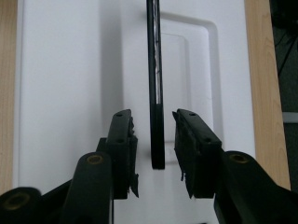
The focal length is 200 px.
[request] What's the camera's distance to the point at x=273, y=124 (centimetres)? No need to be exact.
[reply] 39
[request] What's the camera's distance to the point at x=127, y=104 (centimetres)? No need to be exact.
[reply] 22
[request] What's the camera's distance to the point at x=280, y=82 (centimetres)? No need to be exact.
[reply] 135
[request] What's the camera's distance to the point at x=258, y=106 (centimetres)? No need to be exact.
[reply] 38
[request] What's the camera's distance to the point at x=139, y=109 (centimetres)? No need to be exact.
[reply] 23
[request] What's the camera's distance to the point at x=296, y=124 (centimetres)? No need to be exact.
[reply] 136
